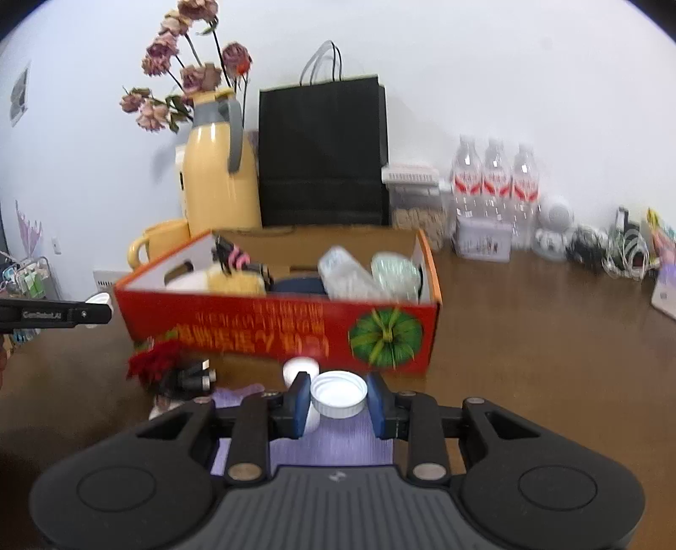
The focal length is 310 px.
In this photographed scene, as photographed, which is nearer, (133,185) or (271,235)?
(271,235)

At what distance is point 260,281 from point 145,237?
12.85 inches

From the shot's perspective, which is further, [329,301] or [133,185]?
[133,185]

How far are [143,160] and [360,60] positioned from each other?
70.8 cm

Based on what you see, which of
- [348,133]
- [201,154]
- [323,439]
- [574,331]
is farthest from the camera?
[348,133]

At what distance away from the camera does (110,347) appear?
30.1 centimetres

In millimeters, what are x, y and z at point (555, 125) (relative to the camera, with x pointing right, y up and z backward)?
(464, 384, -469)

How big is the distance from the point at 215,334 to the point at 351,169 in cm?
41.0

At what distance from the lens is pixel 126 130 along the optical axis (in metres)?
0.73

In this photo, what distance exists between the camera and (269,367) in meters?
0.27

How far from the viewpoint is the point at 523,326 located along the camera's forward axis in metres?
0.32

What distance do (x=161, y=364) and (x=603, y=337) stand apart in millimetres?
482

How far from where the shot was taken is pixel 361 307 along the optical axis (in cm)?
23.3

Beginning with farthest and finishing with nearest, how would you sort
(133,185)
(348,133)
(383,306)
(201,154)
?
(133,185)
(348,133)
(201,154)
(383,306)

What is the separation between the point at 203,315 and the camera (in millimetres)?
265

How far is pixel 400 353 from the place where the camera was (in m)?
0.25

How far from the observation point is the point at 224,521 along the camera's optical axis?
0.04 meters

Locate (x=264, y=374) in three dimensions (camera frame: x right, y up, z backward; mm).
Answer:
(-65, -60, -265)

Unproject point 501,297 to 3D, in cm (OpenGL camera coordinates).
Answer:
(22.2, 1.1, -38.9)

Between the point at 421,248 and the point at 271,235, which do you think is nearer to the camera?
the point at 421,248

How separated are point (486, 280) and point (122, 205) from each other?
111.3 cm

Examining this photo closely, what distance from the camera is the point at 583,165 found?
48.5cm

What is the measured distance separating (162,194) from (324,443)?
925 mm
